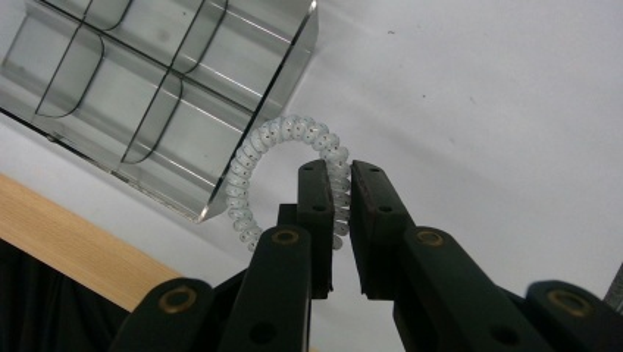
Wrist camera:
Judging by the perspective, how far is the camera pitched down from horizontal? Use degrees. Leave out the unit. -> 86
